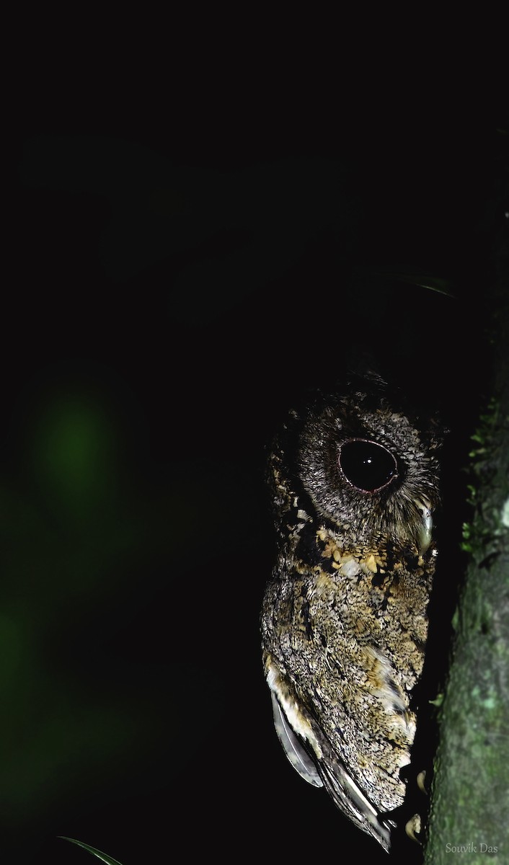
distance camera point (6, 111)
Report lengths in centimetres. Roughly is fine. 49cm.
The owl — depth, in centimetres? Roughly is fine. 37cm.
how far between the owl near (350, 592) and point (6, 111)
Report lengths in centimetres. Roughly is fine. 32cm.
Find the real distance, not the image one, between point (143, 475) and point (9, 293). Report lengths in centimetres. Roughly is fine. 14cm.
Estimate the camera's range to point (9, 293). Report lengths in centimetres. Roughly is fine. 55cm.
